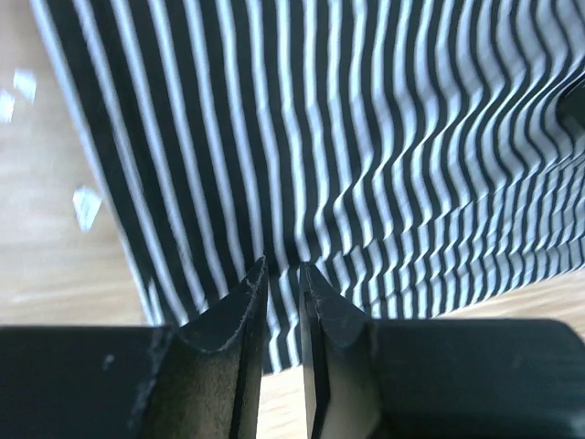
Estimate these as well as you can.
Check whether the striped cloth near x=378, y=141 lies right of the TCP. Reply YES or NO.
YES
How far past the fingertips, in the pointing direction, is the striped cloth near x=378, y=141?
1.6 in
